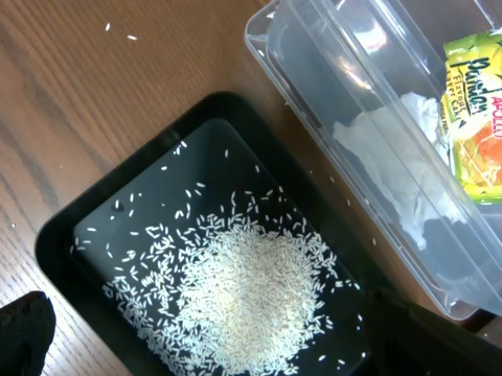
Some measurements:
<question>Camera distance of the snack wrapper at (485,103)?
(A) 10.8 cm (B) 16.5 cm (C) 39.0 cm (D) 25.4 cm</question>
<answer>D</answer>
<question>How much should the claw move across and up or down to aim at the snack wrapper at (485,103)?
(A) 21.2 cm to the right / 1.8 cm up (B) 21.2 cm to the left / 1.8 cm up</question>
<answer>A</answer>
